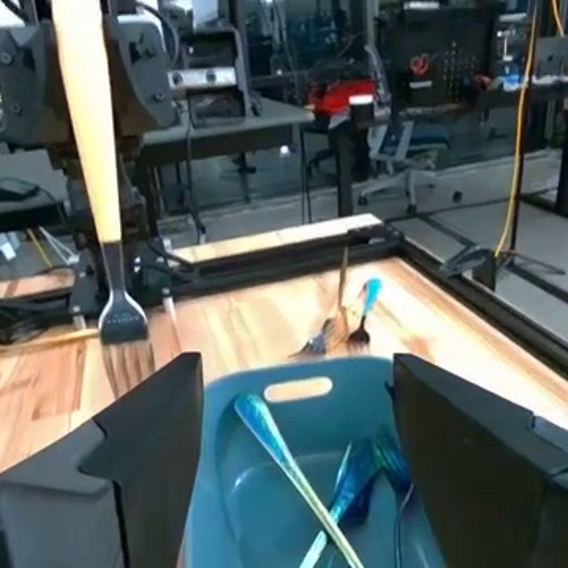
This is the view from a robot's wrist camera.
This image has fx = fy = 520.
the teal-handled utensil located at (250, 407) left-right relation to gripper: left
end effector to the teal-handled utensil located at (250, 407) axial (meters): 0.19
